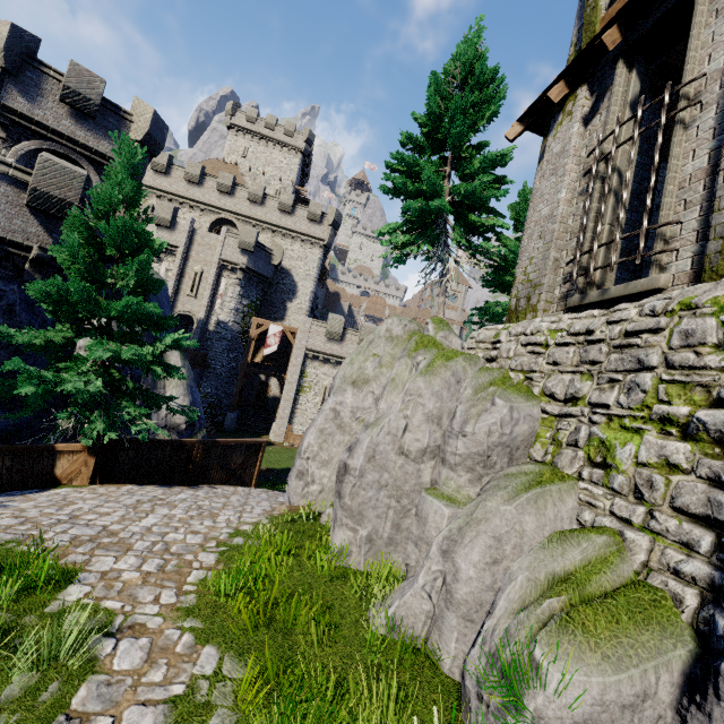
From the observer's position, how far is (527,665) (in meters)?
2.88

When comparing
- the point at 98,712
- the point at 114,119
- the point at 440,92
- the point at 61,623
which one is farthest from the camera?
the point at 114,119

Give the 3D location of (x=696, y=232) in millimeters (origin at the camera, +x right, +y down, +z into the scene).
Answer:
(4541, -1760, 4918)

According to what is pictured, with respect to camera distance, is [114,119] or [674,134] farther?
[114,119]

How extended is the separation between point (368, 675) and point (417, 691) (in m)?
0.53

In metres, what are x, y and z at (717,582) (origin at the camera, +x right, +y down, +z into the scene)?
(2.94, 1.82, 2.99)

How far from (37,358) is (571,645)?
17152 millimetres

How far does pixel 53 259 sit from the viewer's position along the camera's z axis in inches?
544

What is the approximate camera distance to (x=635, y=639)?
299 centimetres

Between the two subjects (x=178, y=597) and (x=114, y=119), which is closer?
(x=178, y=597)

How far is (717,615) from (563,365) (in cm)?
372

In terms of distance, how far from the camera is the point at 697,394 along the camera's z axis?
12.5 feet

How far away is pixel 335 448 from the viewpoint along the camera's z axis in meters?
9.79

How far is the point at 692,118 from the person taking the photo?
5355mm

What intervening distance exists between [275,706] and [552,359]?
19.3ft

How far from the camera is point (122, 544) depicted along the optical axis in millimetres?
5621

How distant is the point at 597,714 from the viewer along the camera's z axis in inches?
108

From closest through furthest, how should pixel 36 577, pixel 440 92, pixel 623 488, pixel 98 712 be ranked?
pixel 98 712, pixel 623 488, pixel 36 577, pixel 440 92

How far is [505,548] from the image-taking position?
4.34m

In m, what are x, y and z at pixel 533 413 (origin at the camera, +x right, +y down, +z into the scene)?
(2.78, 0.83, 5.86)

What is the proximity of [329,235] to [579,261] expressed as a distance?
33.6 metres

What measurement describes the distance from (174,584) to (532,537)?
15.2ft

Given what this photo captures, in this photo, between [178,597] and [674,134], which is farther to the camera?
[674,134]
